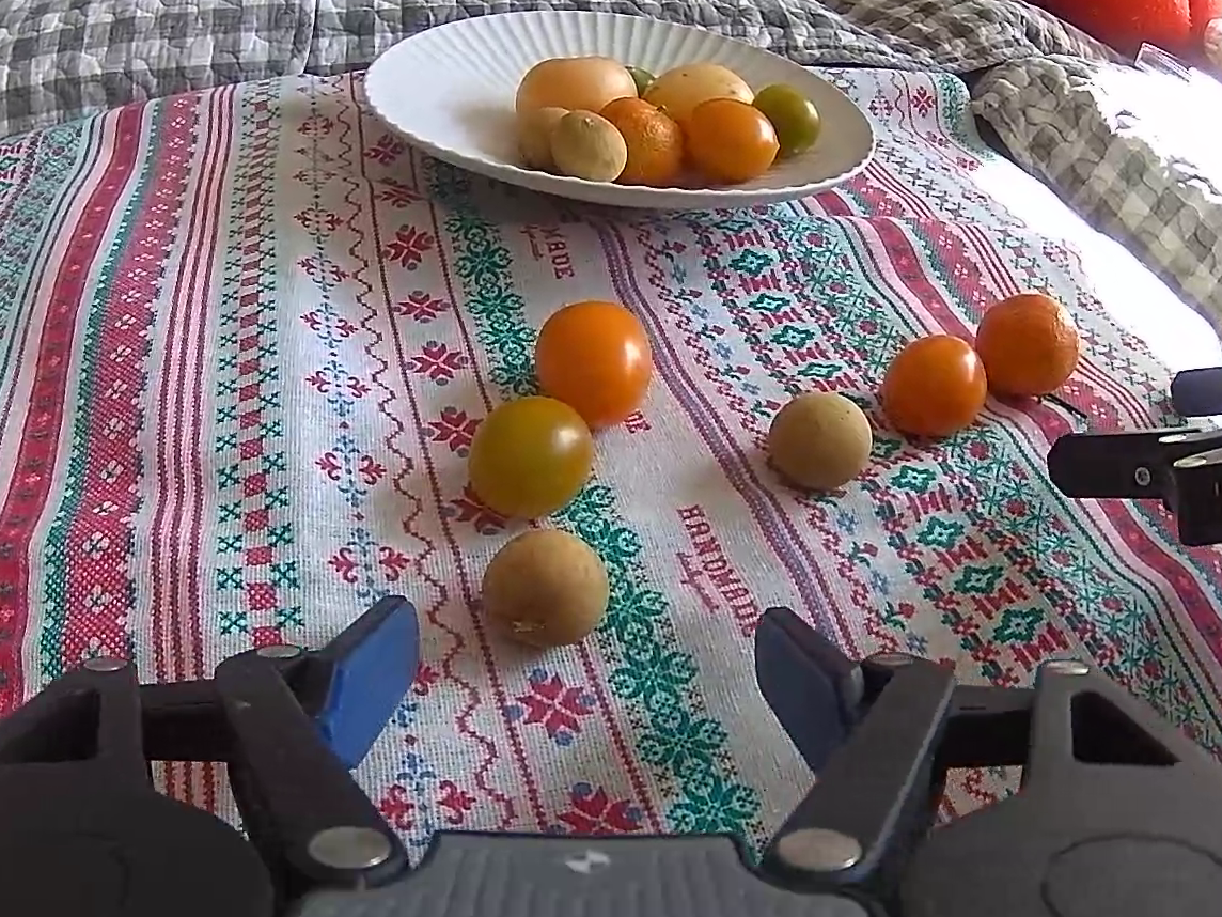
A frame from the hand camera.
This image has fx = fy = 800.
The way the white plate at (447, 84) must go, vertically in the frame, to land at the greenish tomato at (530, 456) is down.
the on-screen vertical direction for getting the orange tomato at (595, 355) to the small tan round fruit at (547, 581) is down
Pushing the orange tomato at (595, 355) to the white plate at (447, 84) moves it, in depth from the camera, farther
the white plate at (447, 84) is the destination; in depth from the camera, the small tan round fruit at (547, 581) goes farther
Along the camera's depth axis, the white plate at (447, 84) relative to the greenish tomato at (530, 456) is farther.
